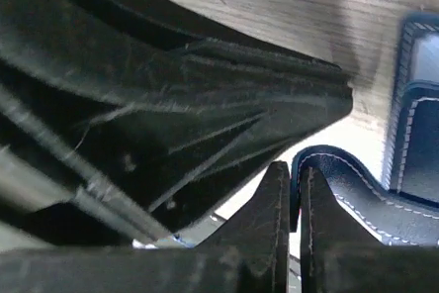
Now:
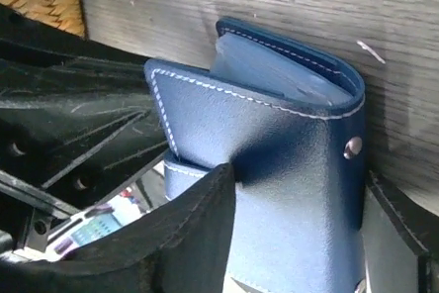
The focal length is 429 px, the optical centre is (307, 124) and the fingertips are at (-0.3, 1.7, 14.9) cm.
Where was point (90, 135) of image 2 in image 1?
[203, 141]
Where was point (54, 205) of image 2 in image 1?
[148, 232]
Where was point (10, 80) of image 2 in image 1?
[163, 73]
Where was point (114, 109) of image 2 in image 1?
[246, 110]
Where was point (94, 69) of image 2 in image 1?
[230, 59]
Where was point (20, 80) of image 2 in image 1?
[170, 73]
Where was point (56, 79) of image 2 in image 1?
[201, 72]
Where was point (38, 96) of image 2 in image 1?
[196, 95]
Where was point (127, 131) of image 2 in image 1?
[244, 136]
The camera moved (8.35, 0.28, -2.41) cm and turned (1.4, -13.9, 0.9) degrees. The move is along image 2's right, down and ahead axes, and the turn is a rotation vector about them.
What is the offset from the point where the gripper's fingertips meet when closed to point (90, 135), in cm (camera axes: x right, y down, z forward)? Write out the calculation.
In image 1: (203, 141)
Lens distortion: small
With the camera's turn undone = (203, 141) rotated by (-1.4, 13.9, -0.9) degrees = (309, 152)
Shift in x = 309 - 90 = 219 px
Pixels from centre = 309 - 307 = 2 px
Depth = (focal length * move right - pixels from centre * move ahead) / shift = (429 * 8.35 - 2 * (-2.41)) / 219 = (3582.15 - (-4.82)) / 219 = 3586.97 / 219 = 16.4 cm
Right of the camera = (x - centre x) * depth / focal length = (90 - 307) * 16.4 / 429 = -8.3 cm
Down from the camera = (y - centre y) * depth / focal length = (135 - 124) * 16.4 / 429 = 0.4 cm
Offset = (right, down, depth) - fingertips = (-8.3, 0.4, 16.4) - (-0.3, 1.7, 14.9) = (-8.0, -1.3, 1.5) cm
Between the fingers? no
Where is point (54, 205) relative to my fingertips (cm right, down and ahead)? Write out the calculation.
In image 1: (148, 232)
Lens distortion: small
With the camera's turn undone = (148, 232) rotated by (-1.4, 13.9, -0.9) degrees = (260, 238)
Shift in x = 260 - 54 = 206 px
Pixels from centre = 260 - 307 = -47 px
Depth = (focal length * move right - pixels from centre * move ahead) / shift = (429 * 8.35 - (-47) * (-2.41)) / 206 = (3582.15 - 113.27) / 206 = 3468.88 / 206 = 16.8 cm
Right of the camera = (x - centre x) * depth / focal length = (54 - 307) * 16.8 / 429 = -9.9 cm
Down from the camera = (y - centre y) * depth / focal length = (205 - 124) * 16.8 / 429 = 3.2 cm
Offset = (right, down, depth) - fingertips = (-9.9, 3.2, 16.8) - (-0.3, 1.7, 14.9) = (-9.6, 1.5, 1.9) cm
Between the fingers? no
